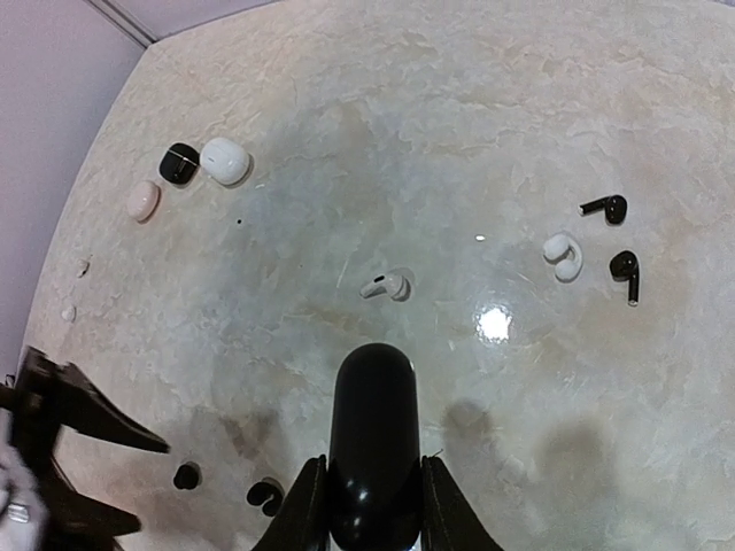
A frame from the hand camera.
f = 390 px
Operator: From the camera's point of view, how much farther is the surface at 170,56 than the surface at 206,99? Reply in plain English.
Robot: Just about 100 millimetres.
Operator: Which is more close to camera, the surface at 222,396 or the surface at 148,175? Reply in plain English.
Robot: The surface at 222,396, I think.
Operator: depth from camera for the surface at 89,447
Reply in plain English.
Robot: That's 353 millimetres.
